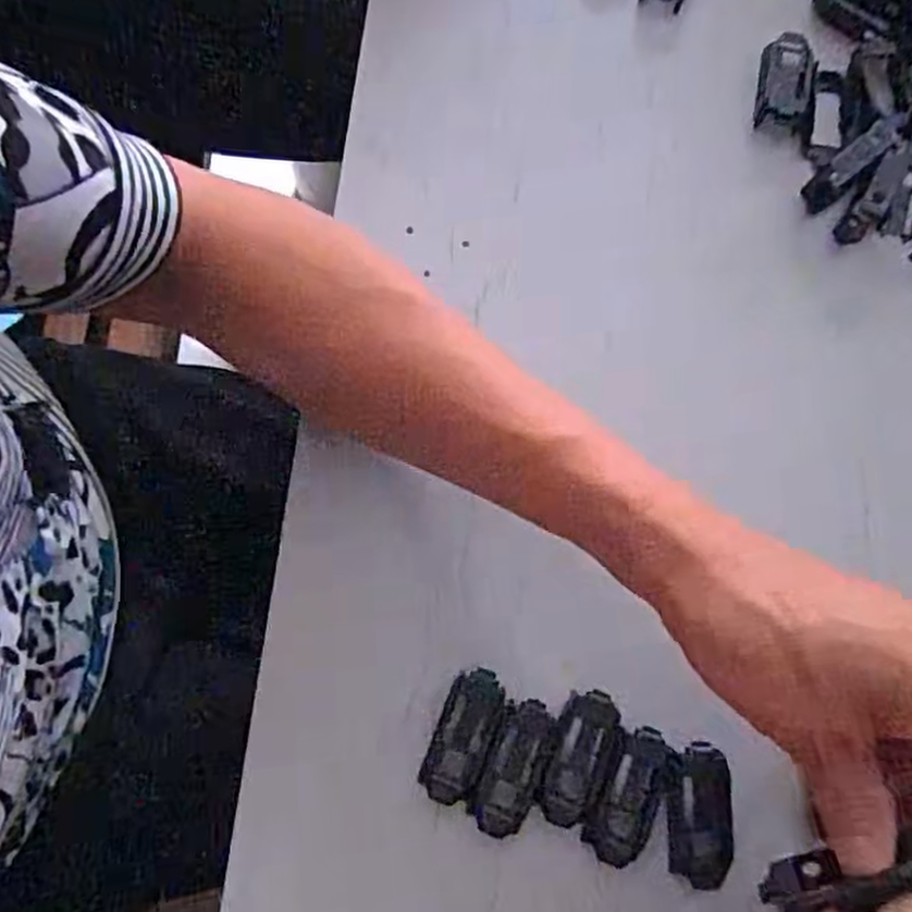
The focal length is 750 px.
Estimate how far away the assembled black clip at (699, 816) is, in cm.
28.2
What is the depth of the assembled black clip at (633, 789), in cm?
29.2
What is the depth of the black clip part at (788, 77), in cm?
36.3
